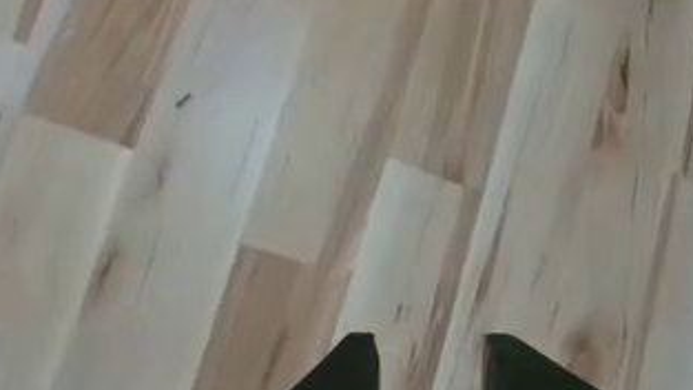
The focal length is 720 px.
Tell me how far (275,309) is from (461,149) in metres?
0.099

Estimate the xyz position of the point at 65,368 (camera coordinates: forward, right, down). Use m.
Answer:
(0.236, -0.093, 0.058)

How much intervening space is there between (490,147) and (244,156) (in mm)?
101

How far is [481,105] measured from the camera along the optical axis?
29.7 cm

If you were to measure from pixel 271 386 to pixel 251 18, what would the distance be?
0.443 feet

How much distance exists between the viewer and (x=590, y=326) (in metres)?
0.299

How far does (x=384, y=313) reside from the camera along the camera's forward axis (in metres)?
0.272

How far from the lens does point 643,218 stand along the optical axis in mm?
314

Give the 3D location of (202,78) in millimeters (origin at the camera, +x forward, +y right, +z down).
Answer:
(263, -51, -41)

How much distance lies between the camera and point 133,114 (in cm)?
25.4

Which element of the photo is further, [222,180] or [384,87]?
[384,87]

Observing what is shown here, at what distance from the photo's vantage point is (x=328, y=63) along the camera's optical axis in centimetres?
27.9

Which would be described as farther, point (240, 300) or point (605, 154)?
point (605, 154)

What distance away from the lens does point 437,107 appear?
0.952ft

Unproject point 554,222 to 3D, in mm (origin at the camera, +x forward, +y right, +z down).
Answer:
(300, 88, 12)

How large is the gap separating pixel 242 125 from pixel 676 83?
0.664ft

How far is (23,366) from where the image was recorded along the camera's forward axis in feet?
0.763

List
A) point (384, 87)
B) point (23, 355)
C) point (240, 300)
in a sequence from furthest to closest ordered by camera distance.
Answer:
point (384, 87)
point (240, 300)
point (23, 355)

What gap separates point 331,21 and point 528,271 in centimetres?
12.8

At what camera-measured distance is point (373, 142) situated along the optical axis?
0.280 metres

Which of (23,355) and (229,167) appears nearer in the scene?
(23,355)

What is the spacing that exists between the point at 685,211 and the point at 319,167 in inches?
6.82

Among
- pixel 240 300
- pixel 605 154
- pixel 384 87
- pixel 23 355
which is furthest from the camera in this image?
pixel 605 154
